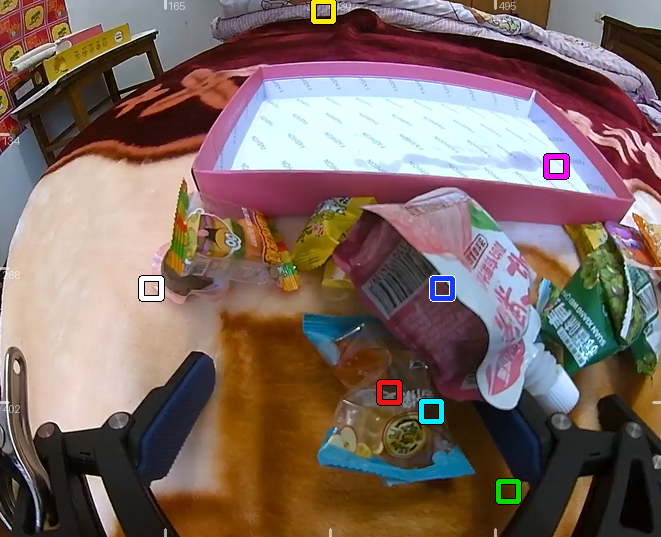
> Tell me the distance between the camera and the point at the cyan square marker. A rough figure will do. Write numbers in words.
seventy-seven millimetres
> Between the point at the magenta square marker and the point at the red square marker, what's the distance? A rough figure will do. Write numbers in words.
two hundred thirty-three millimetres
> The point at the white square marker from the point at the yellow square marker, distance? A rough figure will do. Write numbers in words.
one thousand fifty-five millimetres
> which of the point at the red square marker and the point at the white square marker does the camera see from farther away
the point at the white square marker
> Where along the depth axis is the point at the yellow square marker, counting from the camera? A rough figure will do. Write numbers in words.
seven hundred thirty-eight millimetres
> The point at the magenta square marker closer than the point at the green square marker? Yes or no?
no
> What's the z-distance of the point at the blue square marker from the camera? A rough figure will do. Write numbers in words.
seventy-one millimetres
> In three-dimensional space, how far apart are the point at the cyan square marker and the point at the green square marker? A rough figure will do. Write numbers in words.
fifty-one millimetres
